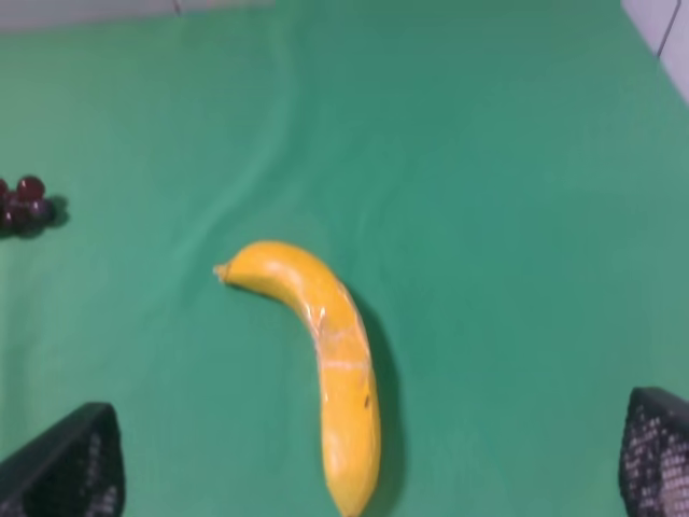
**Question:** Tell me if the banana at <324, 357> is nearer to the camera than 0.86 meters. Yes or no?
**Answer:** yes

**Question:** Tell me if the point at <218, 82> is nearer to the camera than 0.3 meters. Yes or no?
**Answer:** no

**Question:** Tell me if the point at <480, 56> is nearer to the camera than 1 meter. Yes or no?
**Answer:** yes

